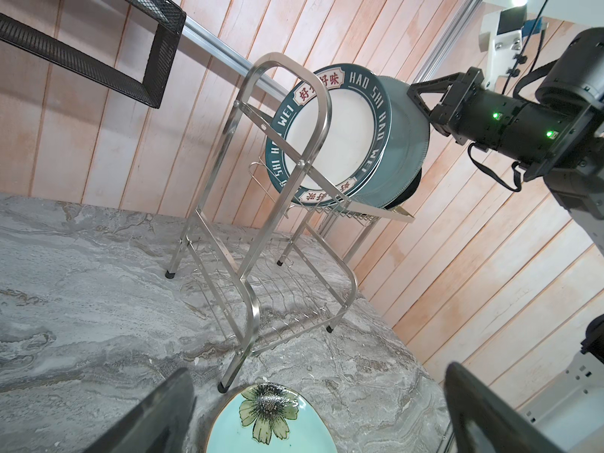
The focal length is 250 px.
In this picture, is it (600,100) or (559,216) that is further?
(559,216)

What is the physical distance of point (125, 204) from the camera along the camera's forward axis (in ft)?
1.950

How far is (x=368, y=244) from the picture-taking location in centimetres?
95.9

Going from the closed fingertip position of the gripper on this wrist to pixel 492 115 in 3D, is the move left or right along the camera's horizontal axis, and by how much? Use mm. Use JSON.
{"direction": "right", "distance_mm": 215}

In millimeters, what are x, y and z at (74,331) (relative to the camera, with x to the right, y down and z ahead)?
(-295, 129, 350)

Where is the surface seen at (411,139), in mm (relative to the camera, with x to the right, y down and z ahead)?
(170, -126, 383)

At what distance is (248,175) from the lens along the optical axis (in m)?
0.744

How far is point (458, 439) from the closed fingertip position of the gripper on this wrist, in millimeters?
50

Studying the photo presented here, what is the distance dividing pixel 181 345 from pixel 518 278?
815 millimetres

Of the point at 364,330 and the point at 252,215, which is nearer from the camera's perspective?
the point at 364,330

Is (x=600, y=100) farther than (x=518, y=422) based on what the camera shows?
Yes

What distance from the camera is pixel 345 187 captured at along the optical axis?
0.333 metres

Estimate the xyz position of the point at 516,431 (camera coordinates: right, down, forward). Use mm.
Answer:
(53, 47, 58)

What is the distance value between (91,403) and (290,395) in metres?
0.253

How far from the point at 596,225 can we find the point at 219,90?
66.6cm

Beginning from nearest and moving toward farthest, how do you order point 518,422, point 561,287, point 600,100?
point 518,422, point 600,100, point 561,287

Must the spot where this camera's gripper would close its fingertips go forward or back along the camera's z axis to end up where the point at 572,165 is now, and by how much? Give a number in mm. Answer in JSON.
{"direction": "forward", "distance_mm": 155}

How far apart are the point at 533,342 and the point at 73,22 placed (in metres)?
1.129

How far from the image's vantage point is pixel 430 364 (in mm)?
763

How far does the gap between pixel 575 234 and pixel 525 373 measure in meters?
0.355

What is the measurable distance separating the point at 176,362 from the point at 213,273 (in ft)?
0.669

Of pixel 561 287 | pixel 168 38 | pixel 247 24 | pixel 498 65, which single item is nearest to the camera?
pixel 498 65

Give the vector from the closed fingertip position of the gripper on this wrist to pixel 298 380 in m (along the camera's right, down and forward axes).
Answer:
(-0.012, 0.211, 0.365)

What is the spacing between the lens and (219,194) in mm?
722

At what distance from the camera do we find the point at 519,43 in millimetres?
286

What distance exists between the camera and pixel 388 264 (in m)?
0.895

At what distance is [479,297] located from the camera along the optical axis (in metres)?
0.700
